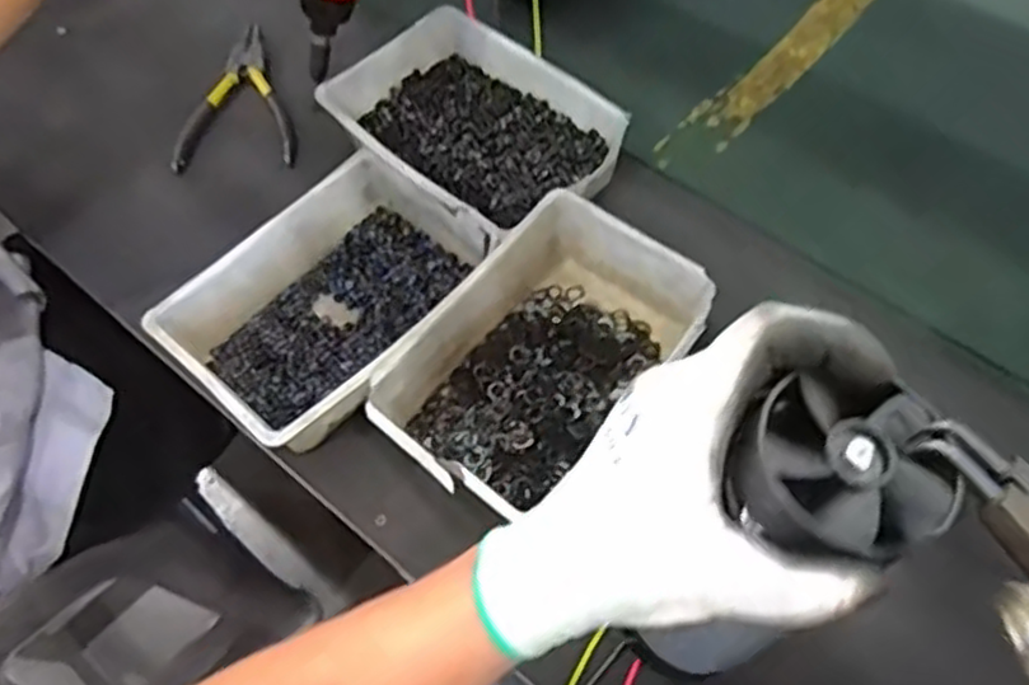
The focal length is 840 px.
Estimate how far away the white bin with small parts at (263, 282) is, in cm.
57.2
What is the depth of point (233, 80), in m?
0.678
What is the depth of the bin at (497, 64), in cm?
63.4
